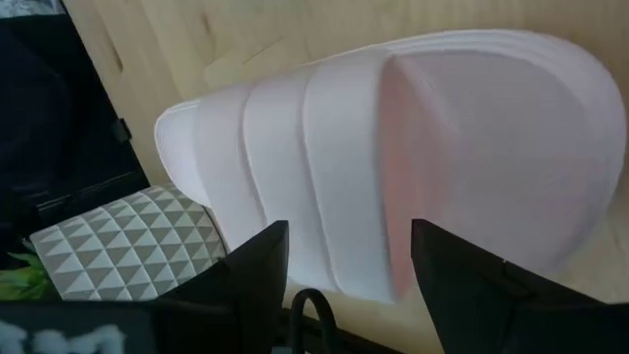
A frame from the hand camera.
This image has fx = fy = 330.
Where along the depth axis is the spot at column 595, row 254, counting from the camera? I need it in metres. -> 0.109 m.
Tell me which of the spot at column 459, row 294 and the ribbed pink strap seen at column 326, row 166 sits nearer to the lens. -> The spot at column 459, row 294.
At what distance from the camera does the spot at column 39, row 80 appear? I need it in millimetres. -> 541 mm.
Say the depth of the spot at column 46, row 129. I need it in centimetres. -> 53.3 cm.
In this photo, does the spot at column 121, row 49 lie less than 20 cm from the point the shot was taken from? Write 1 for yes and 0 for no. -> 0
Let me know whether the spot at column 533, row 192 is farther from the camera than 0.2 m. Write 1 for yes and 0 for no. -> 0
